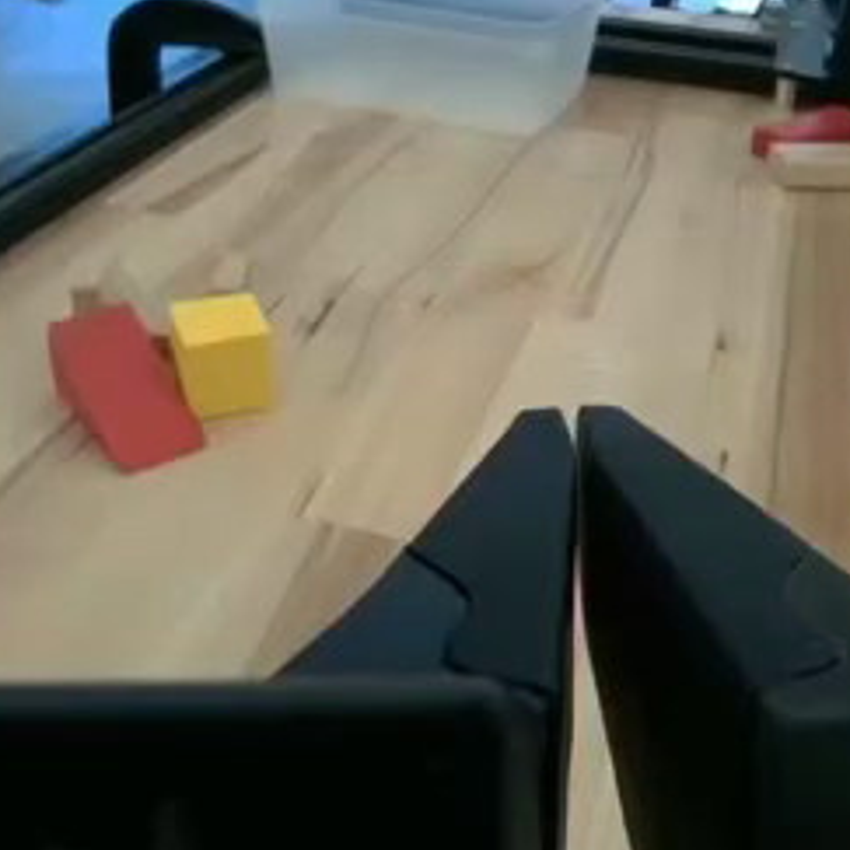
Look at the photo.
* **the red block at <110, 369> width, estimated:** 0.033 meters
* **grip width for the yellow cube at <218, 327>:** 0.031 meters
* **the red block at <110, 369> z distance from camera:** 0.379 meters
